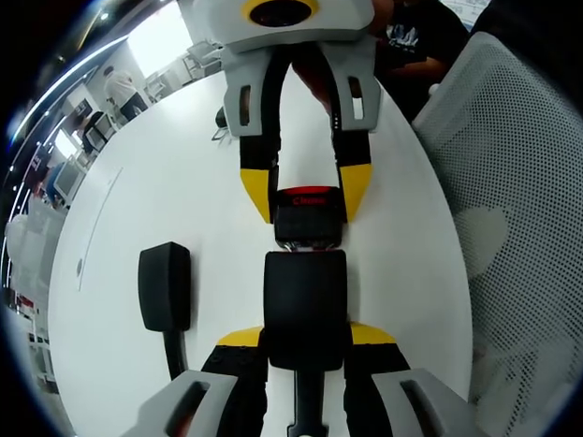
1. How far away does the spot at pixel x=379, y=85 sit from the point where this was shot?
~3.5 inches.
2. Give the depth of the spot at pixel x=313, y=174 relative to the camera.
~7.0 inches.
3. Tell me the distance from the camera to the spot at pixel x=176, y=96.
~18.4 inches.
